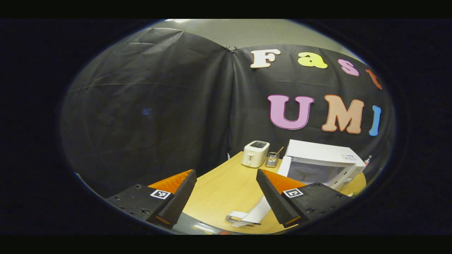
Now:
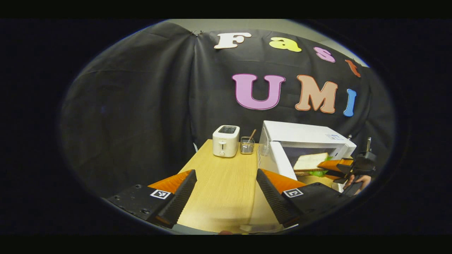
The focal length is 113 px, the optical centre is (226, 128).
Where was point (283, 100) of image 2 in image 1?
[311, 121]
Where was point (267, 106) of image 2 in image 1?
[297, 126]
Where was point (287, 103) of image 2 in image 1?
[316, 124]
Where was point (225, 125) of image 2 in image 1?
[257, 140]
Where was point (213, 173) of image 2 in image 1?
[237, 179]
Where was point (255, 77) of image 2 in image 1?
[287, 98]
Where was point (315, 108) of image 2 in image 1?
[341, 129]
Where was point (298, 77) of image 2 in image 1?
[325, 97]
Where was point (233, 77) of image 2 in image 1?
[268, 97]
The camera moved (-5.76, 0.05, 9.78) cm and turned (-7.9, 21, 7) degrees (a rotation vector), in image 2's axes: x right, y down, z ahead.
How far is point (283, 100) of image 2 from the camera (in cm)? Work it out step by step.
Same point in image 1: (311, 121)
Lens distortion: too large to triangulate
Depth by eye ≈ 61.0 cm
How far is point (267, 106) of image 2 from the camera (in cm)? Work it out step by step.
Same point in image 1: (297, 126)
Lens distortion: too large to triangulate
Depth by eye ≈ 65.1 cm
